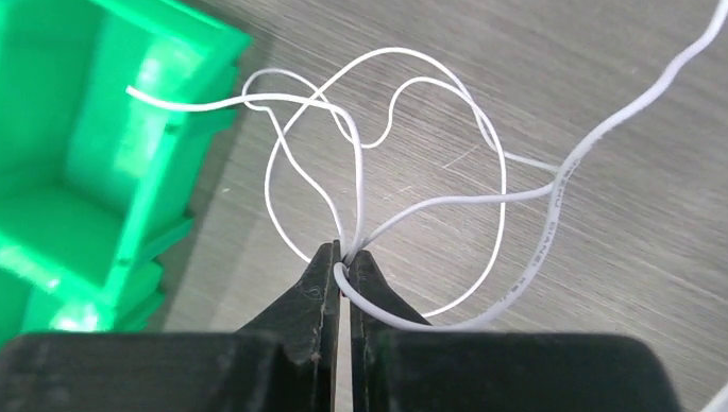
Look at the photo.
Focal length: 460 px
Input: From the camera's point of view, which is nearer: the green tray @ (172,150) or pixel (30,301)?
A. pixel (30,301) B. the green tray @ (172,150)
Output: B
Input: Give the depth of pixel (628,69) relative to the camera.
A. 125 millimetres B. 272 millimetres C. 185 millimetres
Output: B
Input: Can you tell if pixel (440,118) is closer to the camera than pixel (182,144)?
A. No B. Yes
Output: A
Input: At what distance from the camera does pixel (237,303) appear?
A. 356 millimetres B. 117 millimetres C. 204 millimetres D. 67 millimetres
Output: A
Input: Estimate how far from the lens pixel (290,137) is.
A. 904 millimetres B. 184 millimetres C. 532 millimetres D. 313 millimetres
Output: D
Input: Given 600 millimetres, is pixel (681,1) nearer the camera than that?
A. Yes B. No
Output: A
